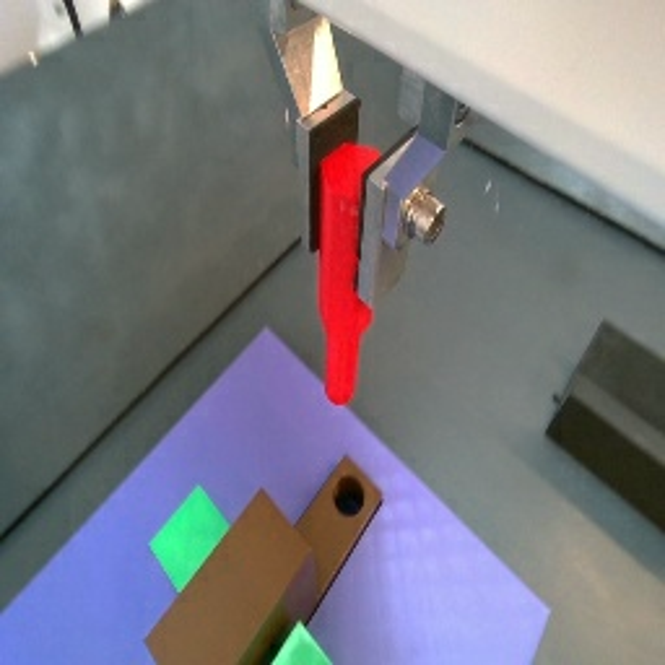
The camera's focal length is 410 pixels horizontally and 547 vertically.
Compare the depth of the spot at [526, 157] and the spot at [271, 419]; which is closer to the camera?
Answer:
The spot at [271, 419], I think.
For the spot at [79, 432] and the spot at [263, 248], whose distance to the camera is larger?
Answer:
It's the spot at [263, 248].
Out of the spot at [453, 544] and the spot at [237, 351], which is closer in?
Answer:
It's the spot at [453, 544].
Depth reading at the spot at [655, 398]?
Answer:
Roughly 32.4 centimeters.
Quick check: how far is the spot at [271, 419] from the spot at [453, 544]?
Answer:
It's about 13.0 centimeters.
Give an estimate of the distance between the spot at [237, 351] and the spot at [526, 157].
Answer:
I get 38.2 centimeters.
